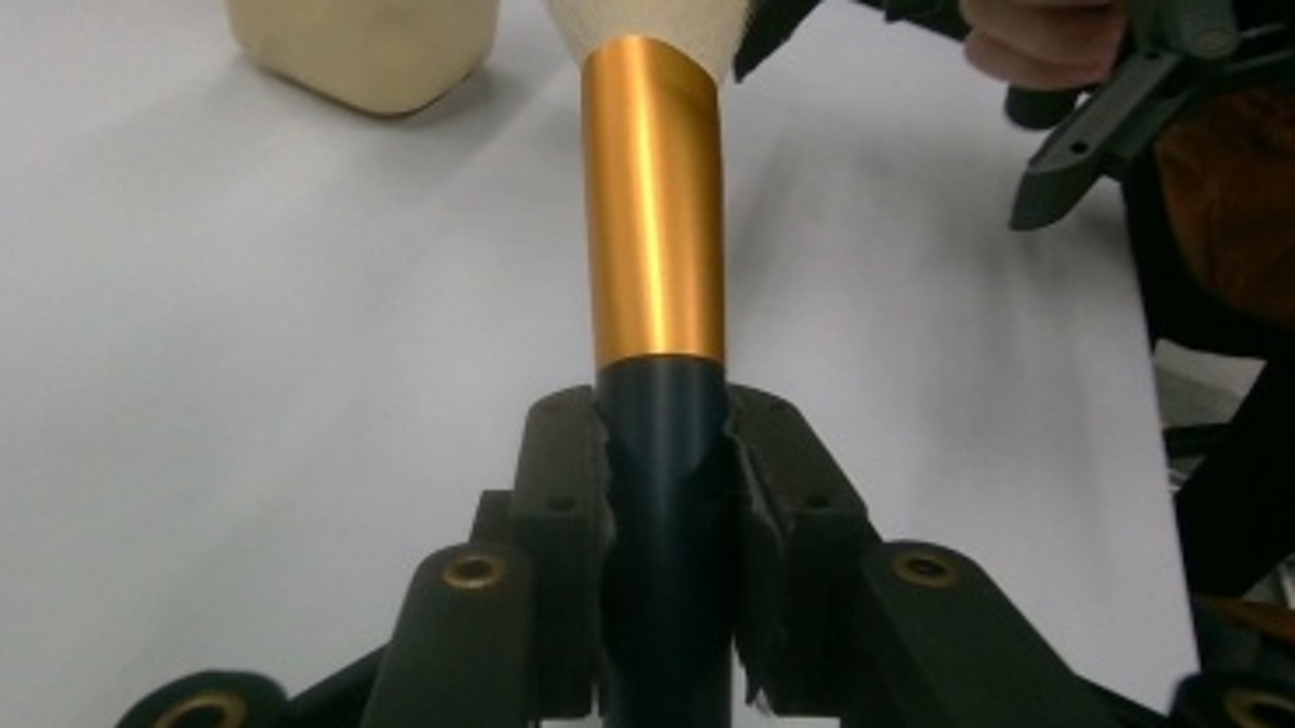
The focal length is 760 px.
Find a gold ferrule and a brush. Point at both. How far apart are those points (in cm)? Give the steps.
Gold ferrule: at (652, 152), depth ≈ 8.6 cm
Brush: at (649, 33), depth ≈ 9.1 cm
Gap across the image ≈ 1.6 cm
Depth gap = 9.1 − 8.6 = 0.5 cm
Total distance = √(gap across the image² + depth gap²) = √(1.6² + 0.5²) = 1.7 cm
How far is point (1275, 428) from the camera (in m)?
0.42
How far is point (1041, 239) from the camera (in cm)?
34.5
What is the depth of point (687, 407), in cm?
8.2
